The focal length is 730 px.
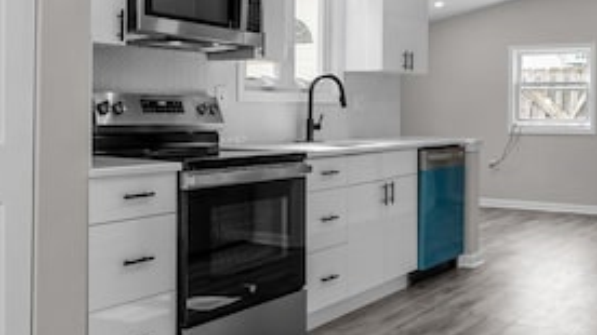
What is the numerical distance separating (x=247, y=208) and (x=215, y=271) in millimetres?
295

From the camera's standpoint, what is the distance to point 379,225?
4145 mm

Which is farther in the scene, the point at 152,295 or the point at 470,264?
the point at 470,264

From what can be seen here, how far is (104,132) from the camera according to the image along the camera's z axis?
3.16 meters

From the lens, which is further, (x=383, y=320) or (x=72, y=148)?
(x=383, y=320)

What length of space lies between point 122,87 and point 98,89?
0.15 meters

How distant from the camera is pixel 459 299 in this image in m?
4.23

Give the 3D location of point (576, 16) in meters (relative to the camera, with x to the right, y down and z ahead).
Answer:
(3.03, -1.65, 7.64)

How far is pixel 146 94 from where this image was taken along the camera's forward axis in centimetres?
341

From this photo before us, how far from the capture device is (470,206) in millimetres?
5018

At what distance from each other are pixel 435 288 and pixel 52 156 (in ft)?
9.00

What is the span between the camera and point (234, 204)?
10.0 feet

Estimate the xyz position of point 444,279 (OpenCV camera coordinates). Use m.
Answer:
(0.95, 0.72, 4.72)

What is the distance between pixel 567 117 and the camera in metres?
7.87

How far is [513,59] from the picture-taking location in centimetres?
813

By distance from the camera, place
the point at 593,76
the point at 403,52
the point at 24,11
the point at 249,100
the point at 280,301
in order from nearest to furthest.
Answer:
the point at 24,11
the point at 280,301
the point at 249,100
the point at 403,52
the point at 593,76

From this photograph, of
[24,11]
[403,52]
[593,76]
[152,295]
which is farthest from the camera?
[593,76]

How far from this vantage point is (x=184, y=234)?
9.39 ft

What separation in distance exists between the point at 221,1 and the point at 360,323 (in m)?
1.76

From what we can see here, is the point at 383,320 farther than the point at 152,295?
Yes

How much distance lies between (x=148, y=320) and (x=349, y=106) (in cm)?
252

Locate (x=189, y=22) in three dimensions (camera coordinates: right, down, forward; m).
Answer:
(-0.46, -0.62, 3.18)

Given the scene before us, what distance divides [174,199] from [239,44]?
0.93 m
